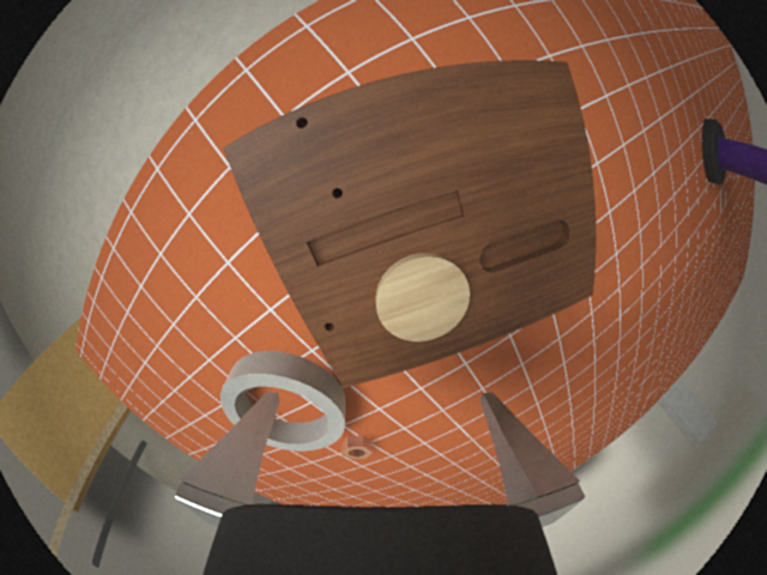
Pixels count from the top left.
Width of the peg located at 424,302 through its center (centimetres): 5 centimetres
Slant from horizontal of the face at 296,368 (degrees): 90°
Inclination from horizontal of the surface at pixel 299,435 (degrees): 90°
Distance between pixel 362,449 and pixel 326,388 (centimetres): 10 centimetres
